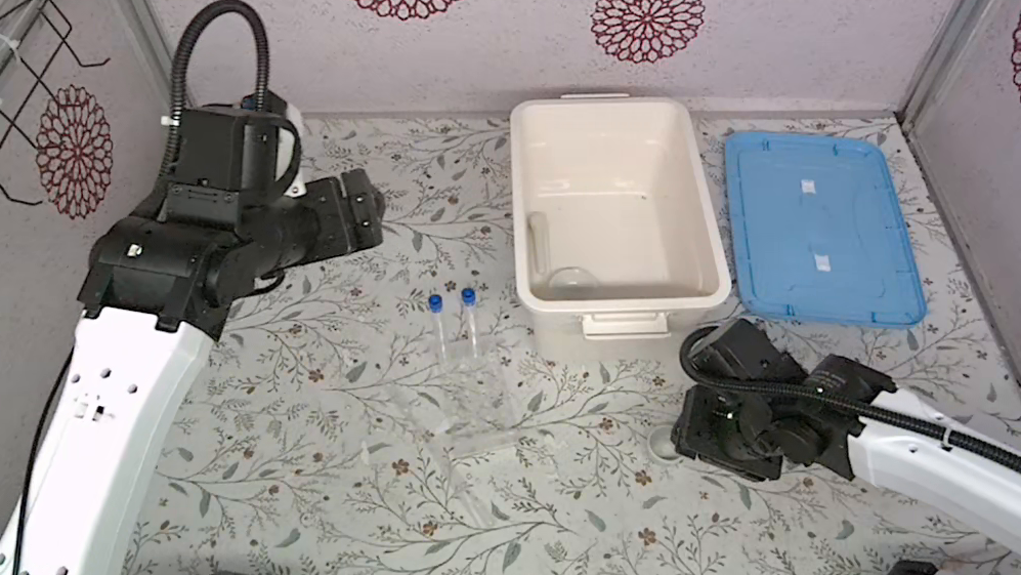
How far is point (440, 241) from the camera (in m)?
1.08
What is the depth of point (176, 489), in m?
0.86
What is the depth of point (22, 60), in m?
0.81
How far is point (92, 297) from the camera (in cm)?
44.7
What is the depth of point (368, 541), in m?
0.83
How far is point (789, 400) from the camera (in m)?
0.60
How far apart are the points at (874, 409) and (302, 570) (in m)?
0.60
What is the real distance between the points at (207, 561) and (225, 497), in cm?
6.7
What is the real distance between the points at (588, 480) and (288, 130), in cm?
55.0
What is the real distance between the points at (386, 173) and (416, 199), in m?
0.07
